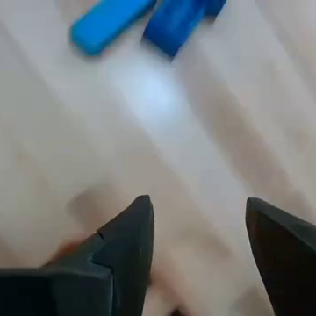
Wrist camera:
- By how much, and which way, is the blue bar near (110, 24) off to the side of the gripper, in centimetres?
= 6.2 left
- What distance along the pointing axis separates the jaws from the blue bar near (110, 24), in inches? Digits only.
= 5.8
